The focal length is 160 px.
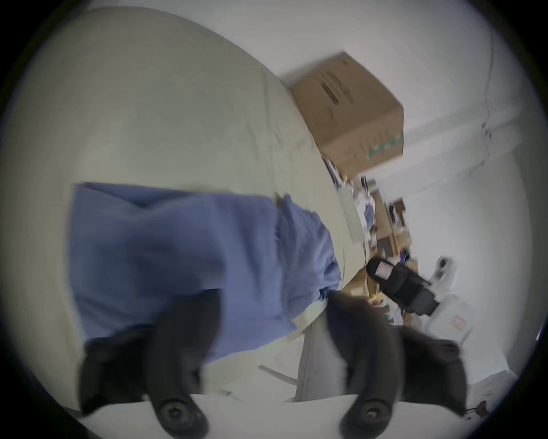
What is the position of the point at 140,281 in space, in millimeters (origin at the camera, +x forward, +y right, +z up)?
(89, -100, -46)

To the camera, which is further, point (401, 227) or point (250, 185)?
point (401, 227)

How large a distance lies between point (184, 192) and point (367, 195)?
3.974 ft

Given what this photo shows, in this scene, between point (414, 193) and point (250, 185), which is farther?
point (414, 193)

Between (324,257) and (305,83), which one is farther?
(305,83)

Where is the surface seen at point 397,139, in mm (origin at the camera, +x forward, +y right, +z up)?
(687, 716, 470)

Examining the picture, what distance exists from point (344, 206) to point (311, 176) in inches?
12.41

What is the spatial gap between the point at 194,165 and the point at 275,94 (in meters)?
0.59

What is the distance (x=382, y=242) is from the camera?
1.76 metres

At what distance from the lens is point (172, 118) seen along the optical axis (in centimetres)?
16.4

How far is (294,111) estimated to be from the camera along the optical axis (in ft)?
2.17

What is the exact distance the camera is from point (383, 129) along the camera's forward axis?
612 millimetres

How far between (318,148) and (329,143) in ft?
0.20

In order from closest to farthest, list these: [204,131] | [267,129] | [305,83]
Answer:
1. [204,131]
2. [267,129]
3. [305,83]

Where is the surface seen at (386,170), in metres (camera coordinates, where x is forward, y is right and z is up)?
(2.230, 1.880, 0.836)

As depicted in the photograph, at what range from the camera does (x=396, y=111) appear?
492 millimetres

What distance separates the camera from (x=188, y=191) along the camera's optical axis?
0.16 metres

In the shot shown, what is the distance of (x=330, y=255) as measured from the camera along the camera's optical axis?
327 mm

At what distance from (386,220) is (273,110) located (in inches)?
64.18

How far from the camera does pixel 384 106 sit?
0.52 m

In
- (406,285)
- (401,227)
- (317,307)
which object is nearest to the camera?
(406,285)

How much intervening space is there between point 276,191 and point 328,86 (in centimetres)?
87.9

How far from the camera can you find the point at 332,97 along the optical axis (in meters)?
0.69
